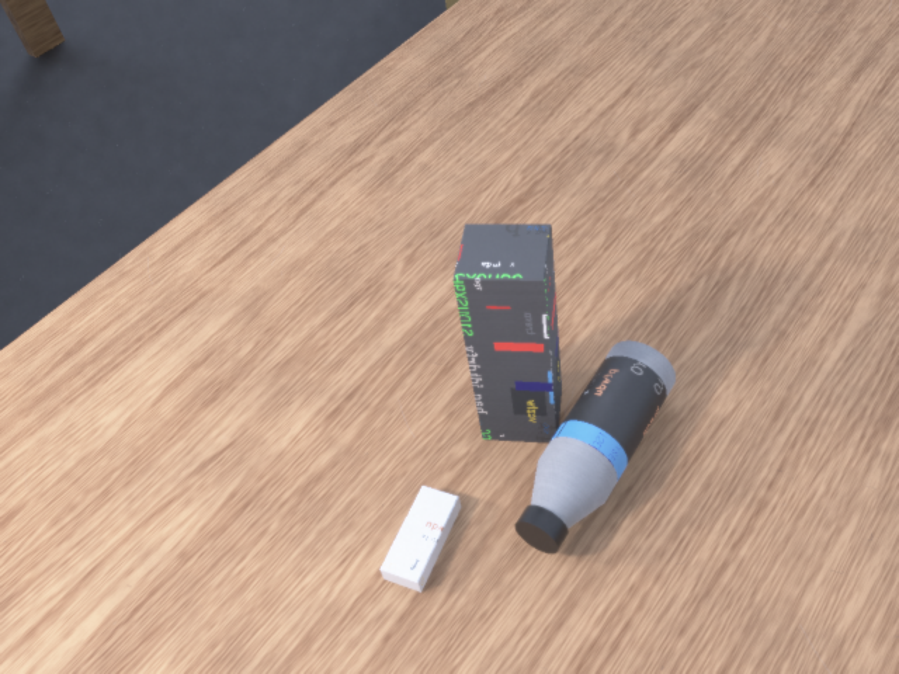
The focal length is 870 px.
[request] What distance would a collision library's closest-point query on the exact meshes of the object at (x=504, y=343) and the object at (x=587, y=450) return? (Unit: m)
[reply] 0.006 m
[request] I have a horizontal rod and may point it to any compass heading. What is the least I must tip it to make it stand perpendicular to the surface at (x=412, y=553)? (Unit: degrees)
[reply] 90 degrees
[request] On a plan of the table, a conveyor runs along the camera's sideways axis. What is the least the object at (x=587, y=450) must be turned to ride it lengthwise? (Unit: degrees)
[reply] 57 degrees
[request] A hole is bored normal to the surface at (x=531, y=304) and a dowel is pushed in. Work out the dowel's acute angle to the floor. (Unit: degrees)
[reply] 0 degrees
